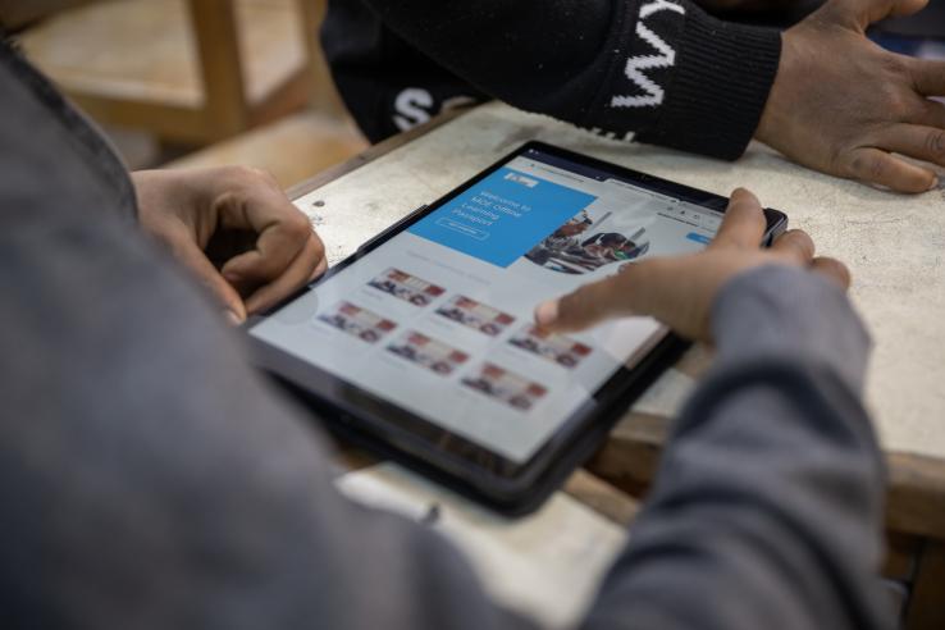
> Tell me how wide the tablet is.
13.2cm.
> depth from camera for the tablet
62.3cm.
